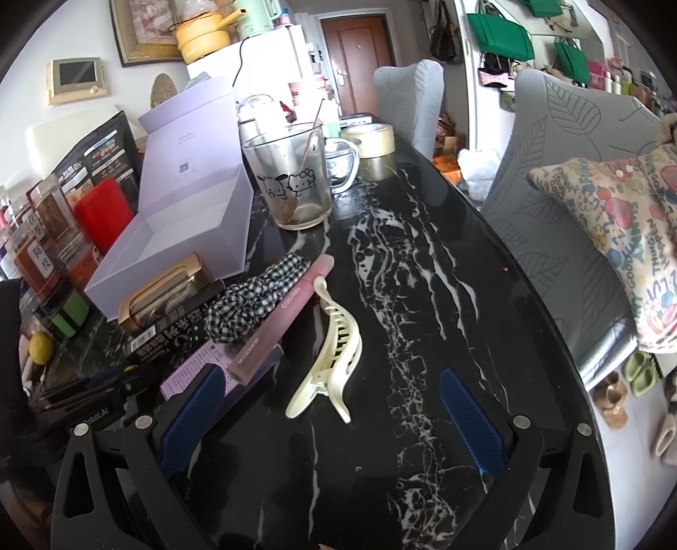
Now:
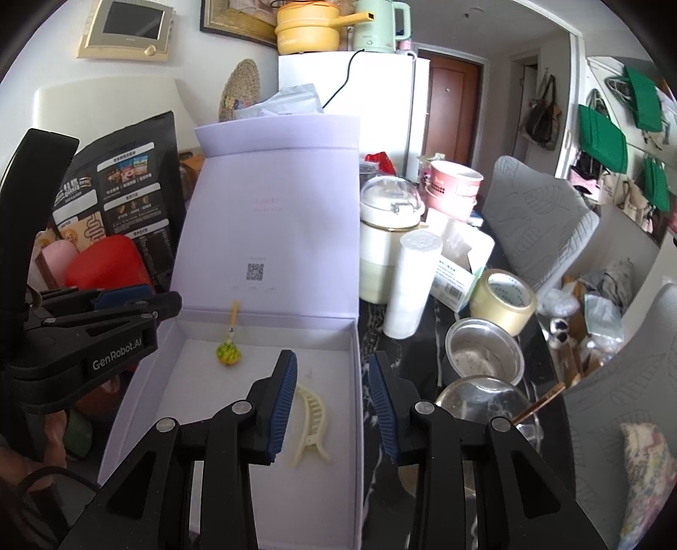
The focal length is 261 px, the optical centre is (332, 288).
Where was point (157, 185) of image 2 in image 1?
[123, 150]
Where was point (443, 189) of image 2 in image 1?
[298, 92]
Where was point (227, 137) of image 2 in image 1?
[158, 115]
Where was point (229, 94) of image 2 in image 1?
[155, 100]
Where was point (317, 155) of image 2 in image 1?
[211, 104]
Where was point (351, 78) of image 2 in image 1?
[245, 60]
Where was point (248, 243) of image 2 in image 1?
[179, 157]
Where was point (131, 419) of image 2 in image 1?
[114, 264]
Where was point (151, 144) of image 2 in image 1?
[115, 131]
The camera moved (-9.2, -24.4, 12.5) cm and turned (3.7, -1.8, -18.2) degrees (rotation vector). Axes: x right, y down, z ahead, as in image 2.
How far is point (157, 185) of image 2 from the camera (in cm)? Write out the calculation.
In image 1: (123, 150)
Lens distortion: too large to triangulate
Estimated depth: about 24.5 cm
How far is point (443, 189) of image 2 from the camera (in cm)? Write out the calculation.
In image 1: (298, 92)
Lens distortion: too large to triangulate
Estimated depth: about 33.7 cm
